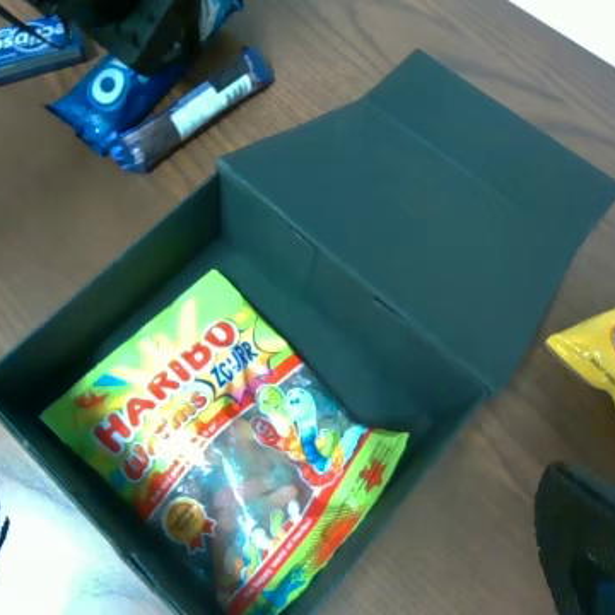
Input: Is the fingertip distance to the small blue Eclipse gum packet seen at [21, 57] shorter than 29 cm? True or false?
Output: False.
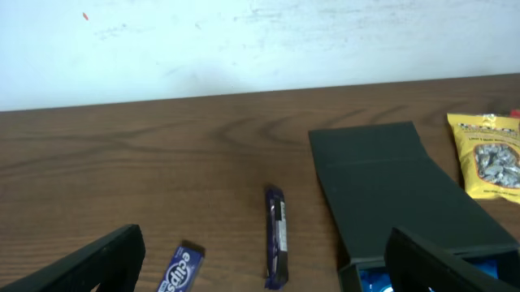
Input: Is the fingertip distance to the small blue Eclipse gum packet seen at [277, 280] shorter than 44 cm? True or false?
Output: True.
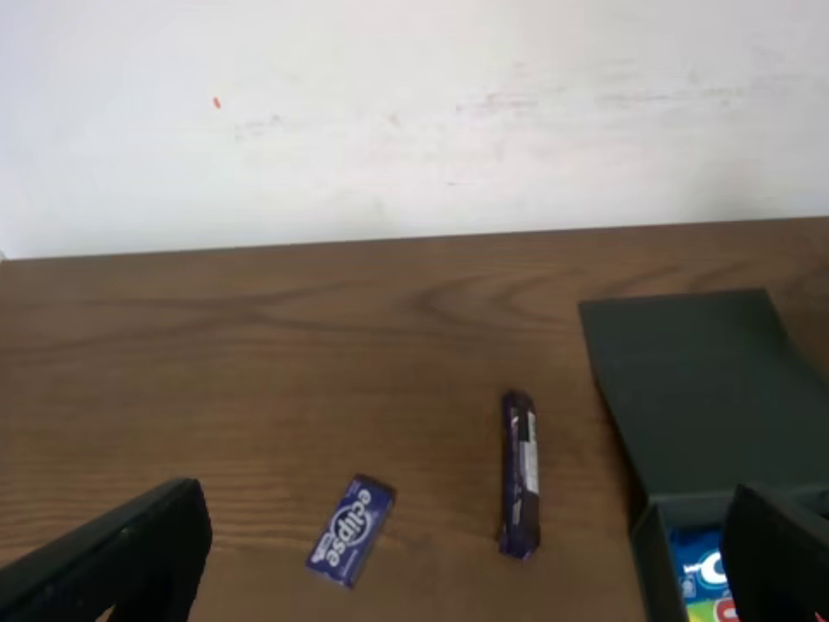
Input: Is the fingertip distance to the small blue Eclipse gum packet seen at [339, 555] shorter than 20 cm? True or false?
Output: False.
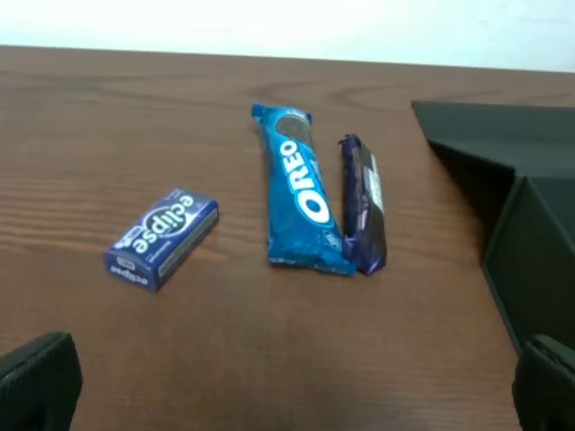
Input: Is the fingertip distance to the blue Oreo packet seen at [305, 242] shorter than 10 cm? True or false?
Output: False.
